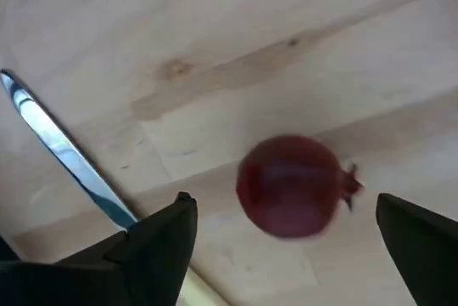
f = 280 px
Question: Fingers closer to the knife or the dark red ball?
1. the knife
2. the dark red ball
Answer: 2

